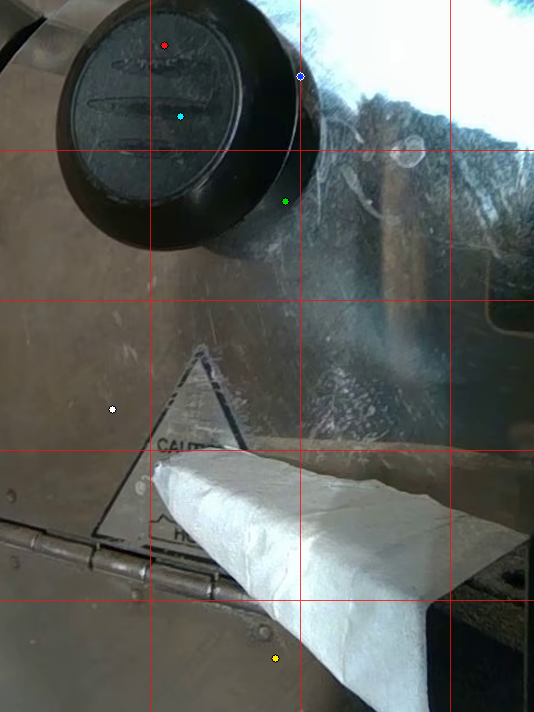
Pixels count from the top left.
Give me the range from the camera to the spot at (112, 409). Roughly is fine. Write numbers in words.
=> Six inches.
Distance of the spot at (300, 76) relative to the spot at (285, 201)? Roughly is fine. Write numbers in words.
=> One inch.
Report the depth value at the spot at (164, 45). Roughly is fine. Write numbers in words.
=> Four inches.
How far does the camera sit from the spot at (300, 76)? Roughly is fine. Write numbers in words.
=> Five inches.
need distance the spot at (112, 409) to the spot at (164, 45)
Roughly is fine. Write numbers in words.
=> Three inches.
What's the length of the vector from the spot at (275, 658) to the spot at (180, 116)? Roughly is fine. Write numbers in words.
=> Four inches.
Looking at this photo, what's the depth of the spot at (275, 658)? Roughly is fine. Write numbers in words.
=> Six inches.
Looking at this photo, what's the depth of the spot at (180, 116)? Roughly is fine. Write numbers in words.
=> Four inches.
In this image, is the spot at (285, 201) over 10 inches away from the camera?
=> No.
